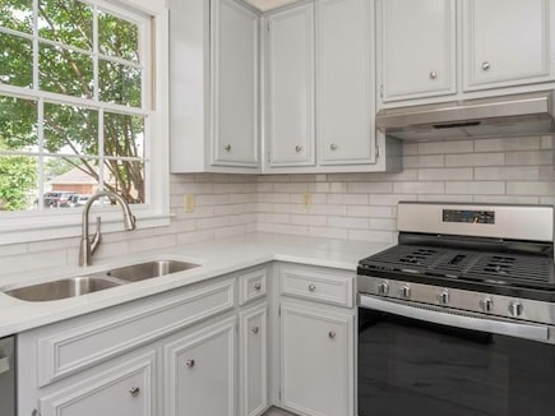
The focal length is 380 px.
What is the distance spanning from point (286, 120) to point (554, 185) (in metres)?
1.60

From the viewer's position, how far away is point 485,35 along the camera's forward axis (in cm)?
177

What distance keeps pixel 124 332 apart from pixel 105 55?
152 cm

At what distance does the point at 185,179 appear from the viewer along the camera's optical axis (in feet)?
8.33

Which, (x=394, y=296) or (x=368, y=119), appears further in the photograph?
(x=368, y=119)

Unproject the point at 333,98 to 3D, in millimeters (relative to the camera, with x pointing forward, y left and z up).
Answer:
(2311, -350, 674)

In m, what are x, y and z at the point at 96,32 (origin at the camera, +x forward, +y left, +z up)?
(2.12, 0.98, 0.96)

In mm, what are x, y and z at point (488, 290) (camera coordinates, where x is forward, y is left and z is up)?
(1425, -806, -313)

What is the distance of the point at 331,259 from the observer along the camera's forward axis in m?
1.98

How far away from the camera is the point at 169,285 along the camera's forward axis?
5.27ft

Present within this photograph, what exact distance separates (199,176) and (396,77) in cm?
142

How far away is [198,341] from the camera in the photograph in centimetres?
178

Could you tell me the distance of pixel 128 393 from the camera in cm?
152

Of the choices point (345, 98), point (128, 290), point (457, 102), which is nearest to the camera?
point (128, 290)

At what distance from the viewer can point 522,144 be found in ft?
6.52

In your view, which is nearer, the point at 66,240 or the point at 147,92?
the point at 66,240

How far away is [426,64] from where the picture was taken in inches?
76.6

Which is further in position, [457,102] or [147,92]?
[147,92]

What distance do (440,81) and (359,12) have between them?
670mm

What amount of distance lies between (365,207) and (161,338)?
1.52 metres

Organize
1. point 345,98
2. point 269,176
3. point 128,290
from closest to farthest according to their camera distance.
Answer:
point 128,290 < point 345,98 < point 269,176

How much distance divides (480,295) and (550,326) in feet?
0.79

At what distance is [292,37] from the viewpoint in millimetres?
2467
